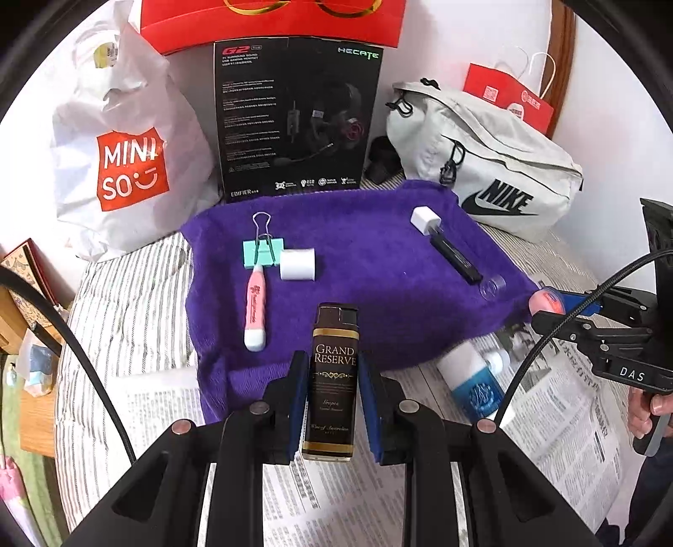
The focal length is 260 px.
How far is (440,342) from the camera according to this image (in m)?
0.189

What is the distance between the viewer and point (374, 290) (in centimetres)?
24.8

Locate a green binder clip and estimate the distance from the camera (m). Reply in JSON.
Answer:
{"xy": [263, 250], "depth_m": 0.251}

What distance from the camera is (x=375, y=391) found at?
0.296 feet

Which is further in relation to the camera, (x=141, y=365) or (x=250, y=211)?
(x=250, y=211)

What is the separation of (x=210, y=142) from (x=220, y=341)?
0.266 metres

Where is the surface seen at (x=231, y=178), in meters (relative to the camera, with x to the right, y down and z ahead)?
(-0.138, -0.155, 0.308)

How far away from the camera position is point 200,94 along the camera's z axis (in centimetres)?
21.6

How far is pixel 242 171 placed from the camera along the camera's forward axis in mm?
306

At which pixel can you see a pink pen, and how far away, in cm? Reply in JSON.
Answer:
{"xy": [255, 314], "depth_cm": 20.5}

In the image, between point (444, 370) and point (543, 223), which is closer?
point (444, 370)

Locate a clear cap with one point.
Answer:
[493, 287]

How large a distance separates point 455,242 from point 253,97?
31.9 cm

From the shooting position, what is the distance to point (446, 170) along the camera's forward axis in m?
0.303

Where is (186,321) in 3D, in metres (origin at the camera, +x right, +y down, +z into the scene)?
(-0.136, 0.027, 0.212)

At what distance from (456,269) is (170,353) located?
0.313 m

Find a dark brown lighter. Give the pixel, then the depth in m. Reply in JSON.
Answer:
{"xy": [335, 379], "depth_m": 0.116}

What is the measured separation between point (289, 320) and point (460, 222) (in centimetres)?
26.6

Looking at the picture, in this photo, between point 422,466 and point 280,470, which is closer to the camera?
point 422,466

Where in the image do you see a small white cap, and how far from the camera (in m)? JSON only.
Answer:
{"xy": [495, 361], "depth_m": 0.186}

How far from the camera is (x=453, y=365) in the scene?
0.570ft

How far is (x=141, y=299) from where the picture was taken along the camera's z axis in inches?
8.70

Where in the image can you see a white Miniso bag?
[122, 156]
